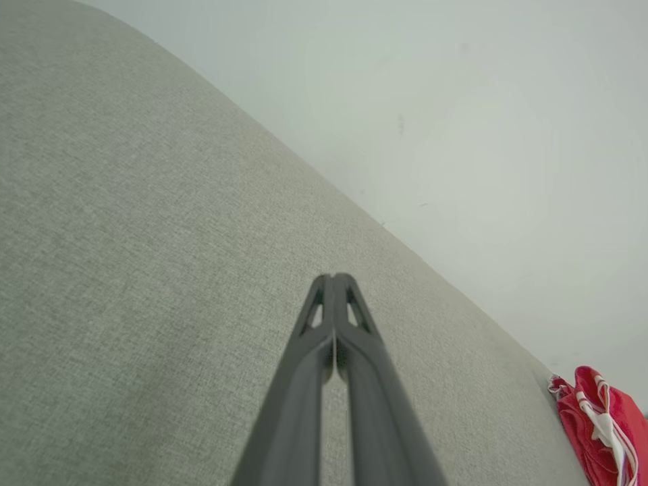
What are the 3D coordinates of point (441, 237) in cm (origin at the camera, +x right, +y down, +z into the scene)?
(27.4, -1.2, 78.6)

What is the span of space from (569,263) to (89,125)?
957 millimetres

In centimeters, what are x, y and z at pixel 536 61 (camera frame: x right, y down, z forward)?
(36.2, -31.0, 55.0)

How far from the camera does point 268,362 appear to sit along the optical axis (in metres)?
0.182

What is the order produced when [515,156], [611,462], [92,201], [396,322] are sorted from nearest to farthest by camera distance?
[92,201] < [396,322] < [611,462] < [515,156]

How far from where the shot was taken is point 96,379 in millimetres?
131

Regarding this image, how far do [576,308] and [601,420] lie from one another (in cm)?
58.6

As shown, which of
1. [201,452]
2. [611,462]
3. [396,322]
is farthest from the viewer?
[611,462]

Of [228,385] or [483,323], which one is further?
[483,323]

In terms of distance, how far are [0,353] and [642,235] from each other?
1046 mm

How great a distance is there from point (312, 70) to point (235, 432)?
58.8cm

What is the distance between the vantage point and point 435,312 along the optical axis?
0.364m

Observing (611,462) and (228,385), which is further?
(611,462)

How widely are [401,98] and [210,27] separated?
0.359m

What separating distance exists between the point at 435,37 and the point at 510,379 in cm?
52.8

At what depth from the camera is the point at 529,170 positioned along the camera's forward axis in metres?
0.668

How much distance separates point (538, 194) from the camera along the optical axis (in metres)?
0.698

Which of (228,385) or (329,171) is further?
(329,171)

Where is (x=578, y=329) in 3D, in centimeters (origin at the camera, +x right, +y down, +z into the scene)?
(71.5, 24.3, 92.9)

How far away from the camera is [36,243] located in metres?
0.143

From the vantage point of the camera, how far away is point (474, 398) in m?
0.305

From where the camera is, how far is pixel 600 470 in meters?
0.383

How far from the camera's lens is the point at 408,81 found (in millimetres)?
586
